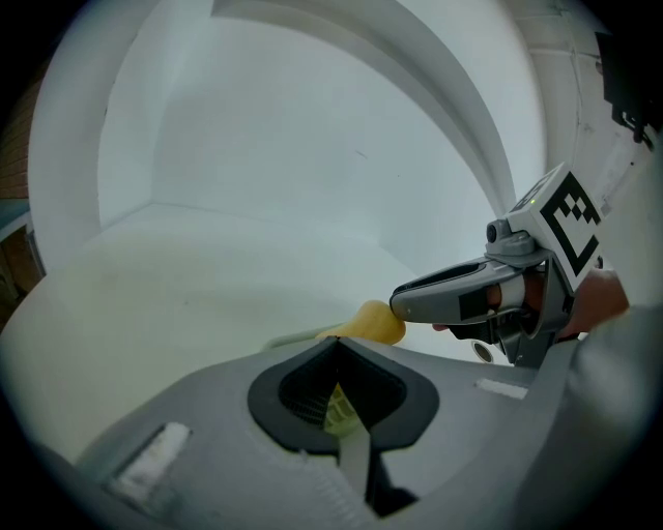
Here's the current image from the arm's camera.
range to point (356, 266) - 38.9 centimeters
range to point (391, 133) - 42.7 centimeters
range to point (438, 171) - 57.1 centimeters
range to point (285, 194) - 42.6 centimeters
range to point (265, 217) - 43.9 centimeters
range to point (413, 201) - 60.7 centimeters
